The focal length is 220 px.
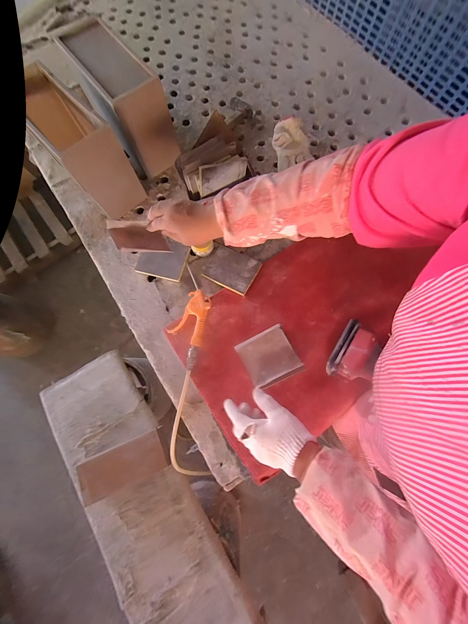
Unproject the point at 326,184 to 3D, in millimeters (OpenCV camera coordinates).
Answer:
(124, -172, 296)

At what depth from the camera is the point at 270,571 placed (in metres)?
1.03

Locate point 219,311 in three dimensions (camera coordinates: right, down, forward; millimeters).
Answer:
(-35, -2, 547)

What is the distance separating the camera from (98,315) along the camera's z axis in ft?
4.37

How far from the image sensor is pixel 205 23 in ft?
2.63

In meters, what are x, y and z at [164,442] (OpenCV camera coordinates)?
(-0.229, 0.431, 0.730)

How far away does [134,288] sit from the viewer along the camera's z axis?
57.2cm

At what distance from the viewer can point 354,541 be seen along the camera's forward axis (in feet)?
0.85

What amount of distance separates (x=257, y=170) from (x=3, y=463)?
189.1cm

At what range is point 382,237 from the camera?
303 mm

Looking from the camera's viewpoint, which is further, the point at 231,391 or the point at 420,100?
the point at 420,100

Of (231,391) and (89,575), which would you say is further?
(89,575)

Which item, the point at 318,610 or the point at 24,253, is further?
the point at 24,253

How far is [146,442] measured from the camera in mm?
718

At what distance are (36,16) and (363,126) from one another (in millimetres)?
1253

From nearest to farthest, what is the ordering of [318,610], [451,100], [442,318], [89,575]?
[442,318], [451,100], [318,610], [89,575]

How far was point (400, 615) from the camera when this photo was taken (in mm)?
235

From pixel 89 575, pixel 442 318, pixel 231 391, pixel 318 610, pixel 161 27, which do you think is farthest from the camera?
pixel 89 575

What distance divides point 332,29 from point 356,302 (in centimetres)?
99.6

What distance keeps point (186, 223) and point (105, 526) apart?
3.239 feet

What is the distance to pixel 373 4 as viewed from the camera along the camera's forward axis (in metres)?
0.68

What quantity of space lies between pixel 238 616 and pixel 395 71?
5.861 ft

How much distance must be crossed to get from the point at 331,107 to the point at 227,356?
82.6cm
